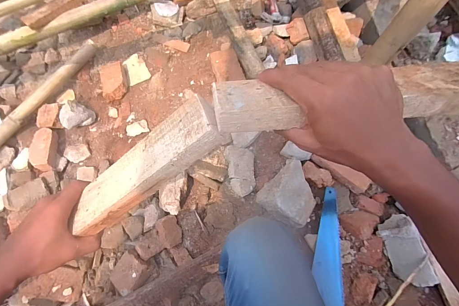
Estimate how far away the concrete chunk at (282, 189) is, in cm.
66.8
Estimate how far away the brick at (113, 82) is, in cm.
90.3
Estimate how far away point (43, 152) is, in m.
0.803
